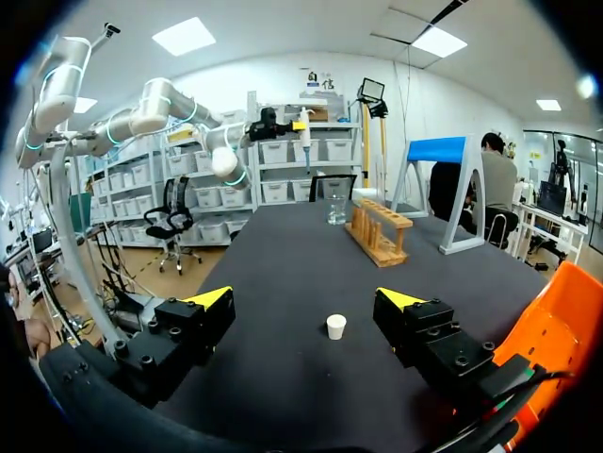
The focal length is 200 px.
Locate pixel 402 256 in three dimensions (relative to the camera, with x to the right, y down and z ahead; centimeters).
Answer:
(19.0, 6.9, 35.3)

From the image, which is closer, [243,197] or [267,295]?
[267,295]

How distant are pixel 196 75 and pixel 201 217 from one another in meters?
2.152

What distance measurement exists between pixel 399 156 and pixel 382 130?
0.670m

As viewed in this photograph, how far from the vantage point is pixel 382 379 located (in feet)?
0.444

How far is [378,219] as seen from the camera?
25.25 inches

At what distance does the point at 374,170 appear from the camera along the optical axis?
256.7 centimetres

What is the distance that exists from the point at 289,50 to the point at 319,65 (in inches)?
18.94

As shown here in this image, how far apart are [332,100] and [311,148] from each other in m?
0.948

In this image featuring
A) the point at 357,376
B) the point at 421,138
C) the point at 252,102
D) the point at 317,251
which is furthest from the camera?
the point at 421,138

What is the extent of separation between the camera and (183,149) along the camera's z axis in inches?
88.77

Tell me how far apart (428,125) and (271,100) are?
7.756ft

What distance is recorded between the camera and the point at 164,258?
2011 millimetres

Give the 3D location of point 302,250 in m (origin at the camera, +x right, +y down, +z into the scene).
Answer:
(-0.006, 0.066, 0.446)

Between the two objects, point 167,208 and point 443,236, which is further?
point 167,208

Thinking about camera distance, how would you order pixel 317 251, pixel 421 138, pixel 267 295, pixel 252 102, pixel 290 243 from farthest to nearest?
1. pixel 421 138
2. pixel 252 102
3. pixel 290 243
4. pixel 317 251
5. pixel 267 295

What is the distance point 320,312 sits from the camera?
24.8 cm

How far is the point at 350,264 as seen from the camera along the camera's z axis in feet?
1.208

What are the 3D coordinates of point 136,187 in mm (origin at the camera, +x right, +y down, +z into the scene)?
(-2284, -455, 1930)

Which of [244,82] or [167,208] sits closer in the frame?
[167,208]

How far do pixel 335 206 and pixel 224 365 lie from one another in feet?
1.678

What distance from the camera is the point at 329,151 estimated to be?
78.74 inches

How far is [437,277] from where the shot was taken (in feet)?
0.935
